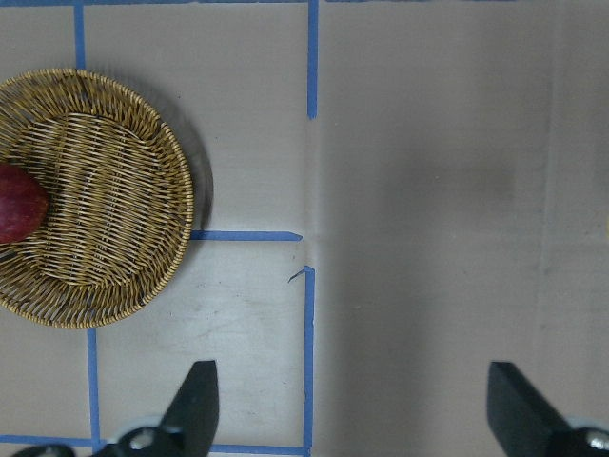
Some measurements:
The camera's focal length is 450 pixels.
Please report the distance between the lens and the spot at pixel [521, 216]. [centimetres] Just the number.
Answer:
45.2
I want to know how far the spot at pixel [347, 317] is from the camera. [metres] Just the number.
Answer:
0.475
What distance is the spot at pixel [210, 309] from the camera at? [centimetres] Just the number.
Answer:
47.7
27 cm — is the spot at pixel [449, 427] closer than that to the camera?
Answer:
No
